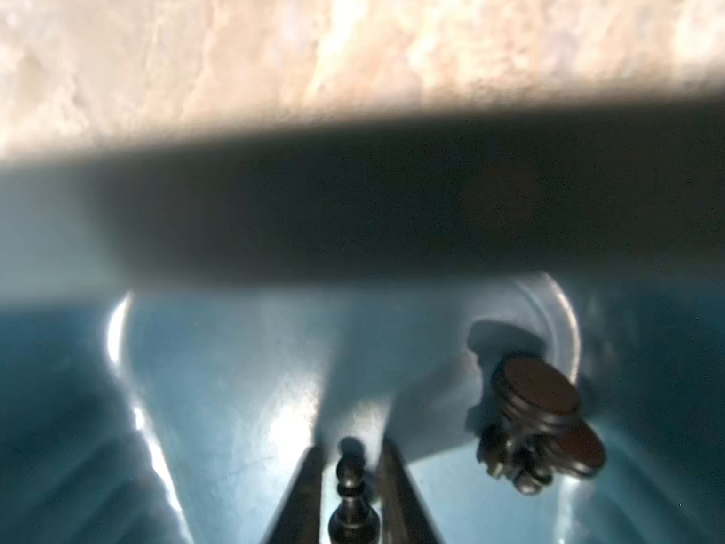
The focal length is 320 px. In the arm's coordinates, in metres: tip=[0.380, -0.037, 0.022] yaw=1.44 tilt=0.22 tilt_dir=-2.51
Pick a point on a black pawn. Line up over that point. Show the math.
Black pawn: pixel (355, 519)
Spot straight below the gripper: (347, 465)
Offset right in the image ≈ 0.003 m
Offset up in the image ≈ -0.010 m
Image right, in the arm's axes = (cos(yaw), sin(yaw)) = (cos(1.44), sin(1.44)) = (0.130, 0.991)
Image up, in the arm's axes = (-sin(yaw), cos(yaw)) = (-0.991, 0.130)
Move = offset right * image right + offset up * image up = 0.003 * (0.130, 0.991) + (-0.010) * (-0.991, 0.130) = (0.010, 0.002) m
Goal = tip + move = (0.380, -0.037) + (0.010, 0.002) = (0.390, -0.035) m
Distance to move = sqrt(0.010^2 + 0.002^2) = 0.010 m
Lined up before moving (within 0.02 m)? 0.010 < 0.02, so yes
